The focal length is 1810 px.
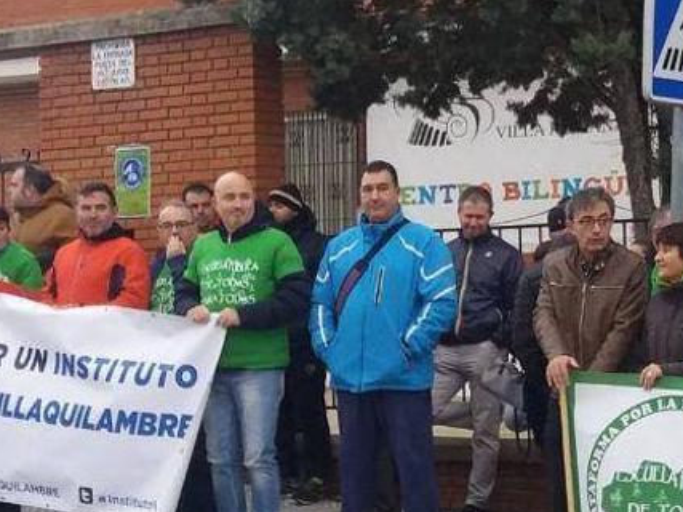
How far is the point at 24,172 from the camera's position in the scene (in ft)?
32.9

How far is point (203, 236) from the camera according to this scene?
8.93 m

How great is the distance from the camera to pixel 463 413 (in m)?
10.4

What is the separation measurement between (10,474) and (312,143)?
9601mm

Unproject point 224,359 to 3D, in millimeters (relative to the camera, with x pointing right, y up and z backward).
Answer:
(-550, -494, -8746)

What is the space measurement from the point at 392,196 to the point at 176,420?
1541 millimetres

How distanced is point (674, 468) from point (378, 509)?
2.97 metres

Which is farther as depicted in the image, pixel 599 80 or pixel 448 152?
pixel 448 152

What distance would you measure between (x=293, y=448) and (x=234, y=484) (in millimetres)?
1985

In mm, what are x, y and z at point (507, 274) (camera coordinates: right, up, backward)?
(909, -100, -9889)

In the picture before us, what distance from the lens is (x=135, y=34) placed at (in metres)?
12.0

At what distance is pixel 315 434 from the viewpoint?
35.6 feet

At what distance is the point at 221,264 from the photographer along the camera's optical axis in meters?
8.79

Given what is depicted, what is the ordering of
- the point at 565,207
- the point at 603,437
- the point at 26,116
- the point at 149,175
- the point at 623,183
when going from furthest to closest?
1. the point at 26,116
2. the point at 623,183
3. the point at 149,175
4. the point at 565,207
5. the point at 603,437

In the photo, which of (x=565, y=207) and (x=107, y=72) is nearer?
(x=565, y=207)

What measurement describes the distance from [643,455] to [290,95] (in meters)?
11.9

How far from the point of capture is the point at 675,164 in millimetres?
7700

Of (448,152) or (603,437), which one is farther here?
(448,152)

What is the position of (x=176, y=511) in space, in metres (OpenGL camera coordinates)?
(-0.82, -1.28, -9.19)

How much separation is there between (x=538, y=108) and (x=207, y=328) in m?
5.04

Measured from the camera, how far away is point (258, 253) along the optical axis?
871cm

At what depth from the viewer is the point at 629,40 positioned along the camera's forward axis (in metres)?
10.4

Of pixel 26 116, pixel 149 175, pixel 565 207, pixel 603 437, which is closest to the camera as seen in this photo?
pixel 603 437
